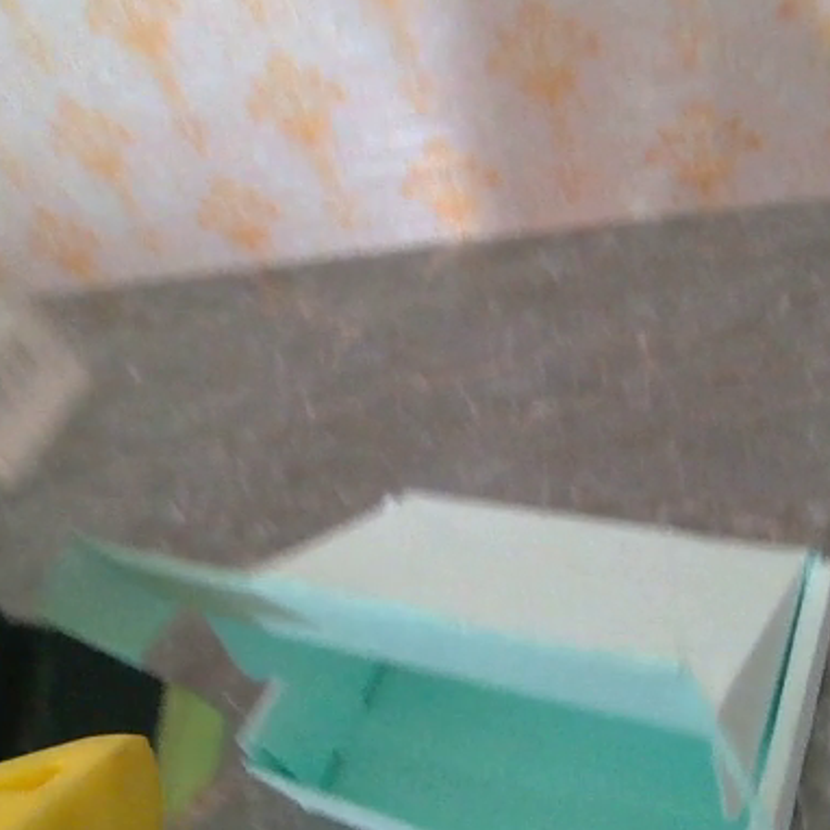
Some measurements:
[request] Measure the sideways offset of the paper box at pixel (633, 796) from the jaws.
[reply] Right 3.5 cm.
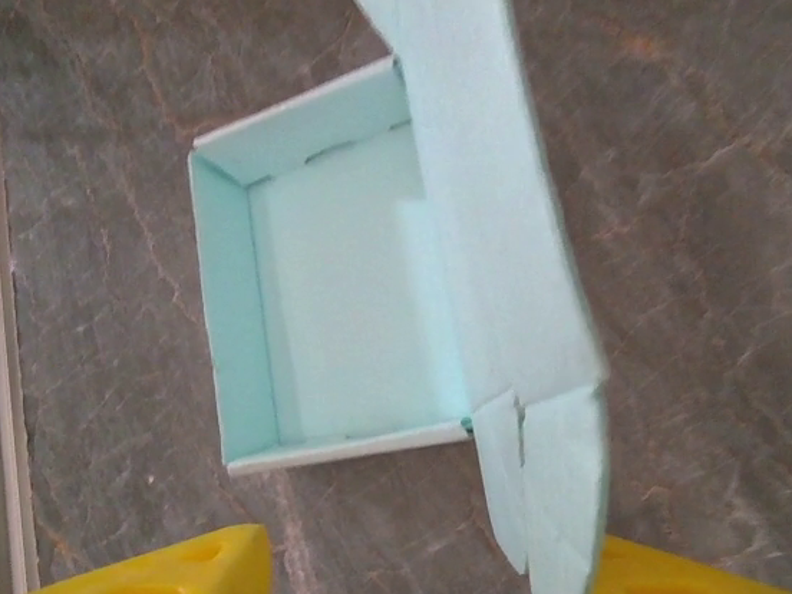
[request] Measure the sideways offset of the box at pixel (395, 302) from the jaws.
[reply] Left 0.2 cm.
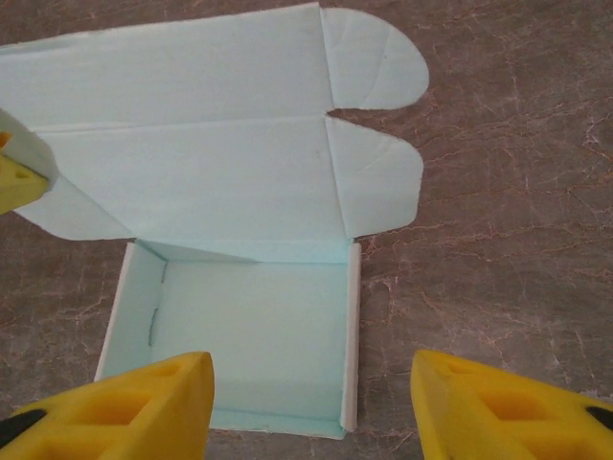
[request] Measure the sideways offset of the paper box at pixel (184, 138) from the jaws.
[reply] Left 5.4 cm.
